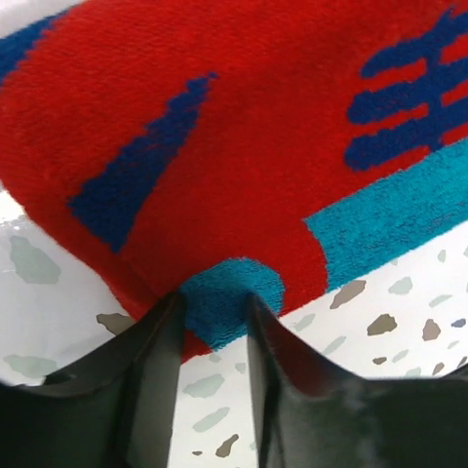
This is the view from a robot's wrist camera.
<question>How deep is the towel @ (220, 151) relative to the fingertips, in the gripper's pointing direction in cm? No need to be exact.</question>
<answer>2</answer>
